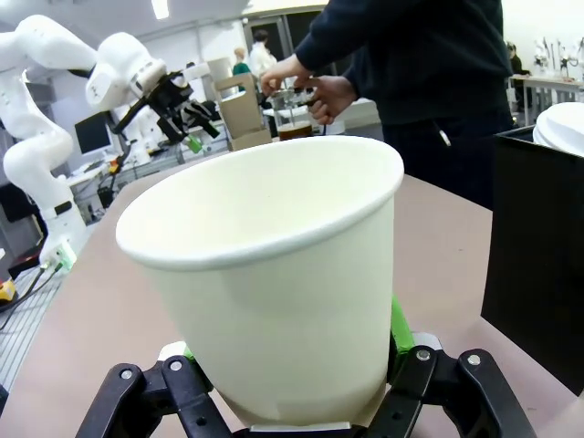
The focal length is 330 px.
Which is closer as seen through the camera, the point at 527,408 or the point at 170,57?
the point at 527,408

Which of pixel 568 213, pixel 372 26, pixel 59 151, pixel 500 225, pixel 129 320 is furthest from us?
pixel 59 151

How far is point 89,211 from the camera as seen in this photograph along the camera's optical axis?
7.267ft

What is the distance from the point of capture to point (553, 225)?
14.2 centimetres

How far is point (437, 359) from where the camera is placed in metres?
0.097

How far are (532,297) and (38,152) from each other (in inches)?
38.98

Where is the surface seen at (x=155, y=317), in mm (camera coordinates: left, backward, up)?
(144, -320, -95)

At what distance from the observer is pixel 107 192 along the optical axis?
6.824 feet

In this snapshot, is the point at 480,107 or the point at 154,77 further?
the point at 154,77

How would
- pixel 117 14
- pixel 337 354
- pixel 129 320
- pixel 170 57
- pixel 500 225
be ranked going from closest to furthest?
1. pixel 337 354
2. pixel 500 225
3. pixel 129 320
4. pixel 117 14
5. pixel 170 57

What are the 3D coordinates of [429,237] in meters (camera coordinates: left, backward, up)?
(-0.152, -0.347, -0.013)

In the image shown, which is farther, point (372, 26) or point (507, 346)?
point (372, 26)

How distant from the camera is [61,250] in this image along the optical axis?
752 mm

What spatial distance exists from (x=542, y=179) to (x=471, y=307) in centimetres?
13.3

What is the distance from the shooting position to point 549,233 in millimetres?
146

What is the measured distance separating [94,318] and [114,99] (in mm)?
514

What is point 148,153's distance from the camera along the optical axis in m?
2.381

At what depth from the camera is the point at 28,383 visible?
0.242 metres

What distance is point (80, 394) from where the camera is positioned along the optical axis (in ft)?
0.748

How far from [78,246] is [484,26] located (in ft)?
3.563

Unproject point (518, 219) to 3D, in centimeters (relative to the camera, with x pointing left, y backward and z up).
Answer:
(-13.6, -16.8, 0.4)

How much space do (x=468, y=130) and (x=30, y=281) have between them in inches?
47.57

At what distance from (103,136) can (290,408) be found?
3.337 meters
